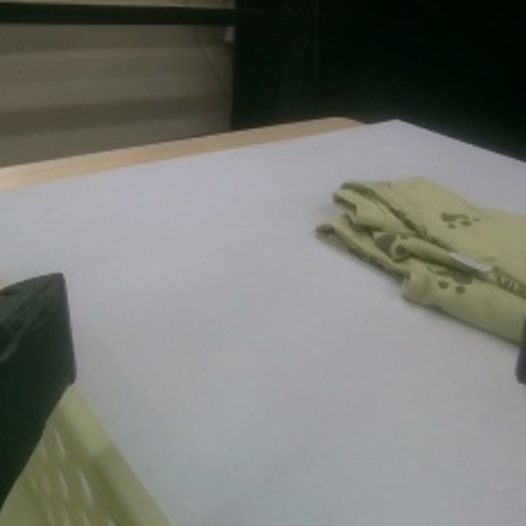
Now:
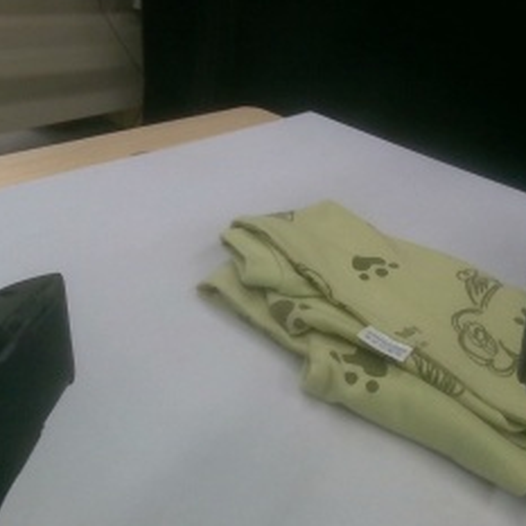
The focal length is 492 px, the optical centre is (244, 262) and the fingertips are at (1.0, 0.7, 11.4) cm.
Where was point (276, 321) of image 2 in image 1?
[381, 250]
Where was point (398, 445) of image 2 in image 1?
[481, 336]
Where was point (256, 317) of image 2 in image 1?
[365, 248]
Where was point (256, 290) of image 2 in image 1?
[363, 230]
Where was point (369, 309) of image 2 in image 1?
[456, 244]
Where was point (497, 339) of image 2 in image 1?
out of view
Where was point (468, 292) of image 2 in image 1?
out of view
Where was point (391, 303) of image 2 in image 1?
[474, 243]
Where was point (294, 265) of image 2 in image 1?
[395, 212]
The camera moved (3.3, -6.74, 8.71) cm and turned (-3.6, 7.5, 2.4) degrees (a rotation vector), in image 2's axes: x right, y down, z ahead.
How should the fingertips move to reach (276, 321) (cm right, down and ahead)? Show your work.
Match in image 1: (381, 250)
Lens distortion: small
Without the rotation = (381, 250) rotated by (3.6, -7.5, -2.4) degrees = (313, 215)
Disparity in y = 215 - 321 = -106 px
Pixels from centre = 215 - 262 = -47 px
Depth = (focal length · move down - pixels from centre · move ahead) / disparity = (492 · (-6.74) - (-47) · 8.71) / (-106) = (-3316.08 - (-409.37)) / (-106) = -2906.71 / (-106) = 27.4 cm
Right of the camera = (x - centre x) · depth / focal length = (276 - 244) · 27.4 / 492 = 1.8 cm
Down from the camera = (y - centre y) · depth / focal length = (321 - 262) · 27.4 / 492 = 3.3 cm
Offset = (right, down, depth) - fingertips = (1.8, 3.3, 27.4) - (1.0, 0.7, 11.4) = (0.8, 2.6, 16.0) cm
Between the fingers? no
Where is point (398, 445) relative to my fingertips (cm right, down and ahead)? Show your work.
Match in image 1: (481, 336)
Lens distortion: small
Without the rotation = (481, 336) rotated by (3.6, -7.5, -2.4) degrees = (407, 294)
Disparity in y = 294 - 445 = -151 px
Pixels from centre = 294 - 262 = 32 px
Depth = (focal length · move down - pixels from centre · move ahead) / disparity = (492 · (-6.74) - 32 · 8.71) / (-151) = (-3316.08 - 278.72) / (-151) = -3594.8 / (-151) = 23.8 cm
Right of the camera = (x - centre x) · depth / focal length = (398 - 244) · 23.8 / 492 = 7.4 cm
Down from the camera = (y - centre y) · depth / focal length = (445 - 262) · 23.8 / 492 = 8.9 cm
Offset = (right, down, depth) - fingertips = (7.4, 8.9, 23.8) - (1.0, 0.7, 11.4) = (6.4, 8.2, 12.4) cm
Between the fingers? no
